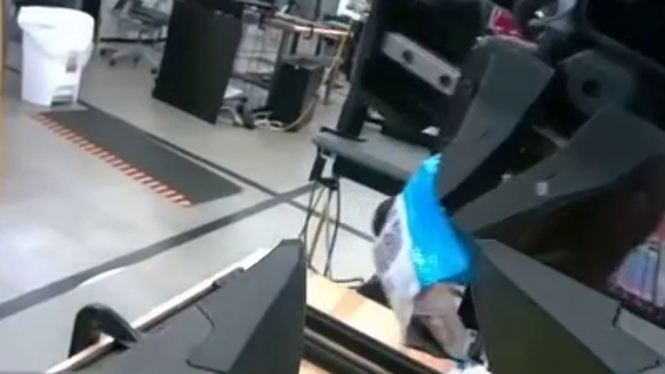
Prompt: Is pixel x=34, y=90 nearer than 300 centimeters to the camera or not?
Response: No

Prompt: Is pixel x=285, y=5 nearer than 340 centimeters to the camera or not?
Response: No

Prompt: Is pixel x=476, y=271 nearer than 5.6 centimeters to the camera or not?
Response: No

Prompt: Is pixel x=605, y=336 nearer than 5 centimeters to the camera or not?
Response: No

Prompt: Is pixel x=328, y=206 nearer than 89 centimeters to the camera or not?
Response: No

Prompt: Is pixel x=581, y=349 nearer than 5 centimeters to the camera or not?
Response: No

